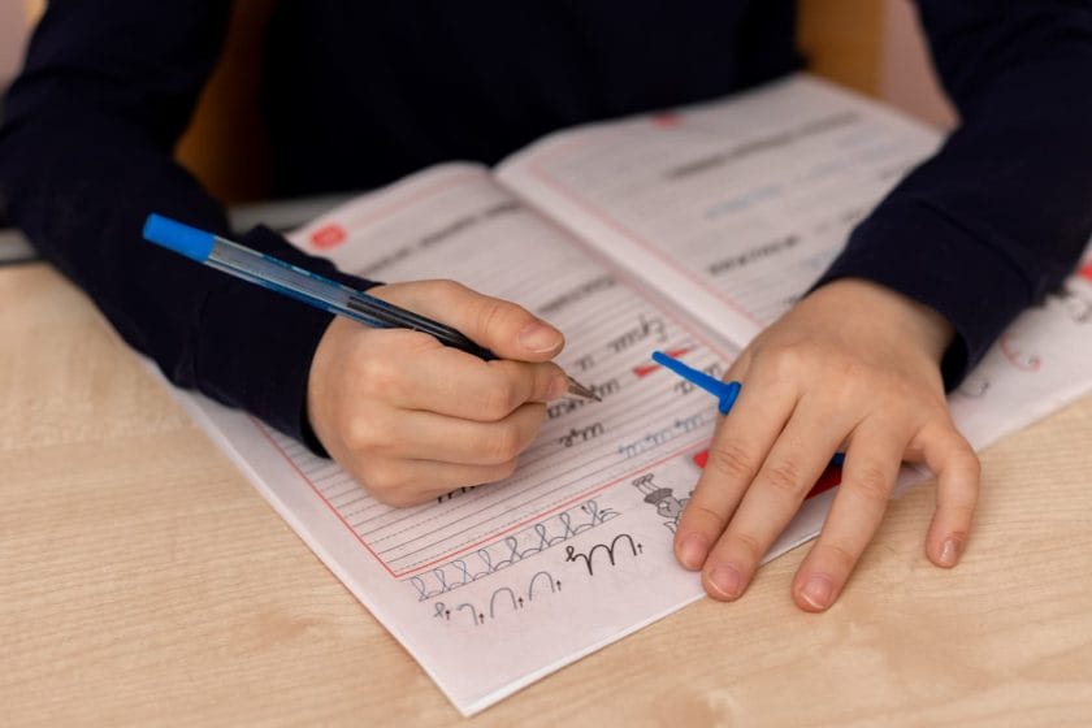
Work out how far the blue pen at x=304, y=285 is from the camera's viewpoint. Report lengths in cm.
42.4cm
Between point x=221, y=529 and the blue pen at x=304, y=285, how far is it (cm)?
6.1cm
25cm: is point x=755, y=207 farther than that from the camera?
Yes
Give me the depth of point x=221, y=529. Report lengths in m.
0.423m
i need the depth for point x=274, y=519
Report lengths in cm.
42.7cm
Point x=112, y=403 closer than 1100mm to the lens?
Yes
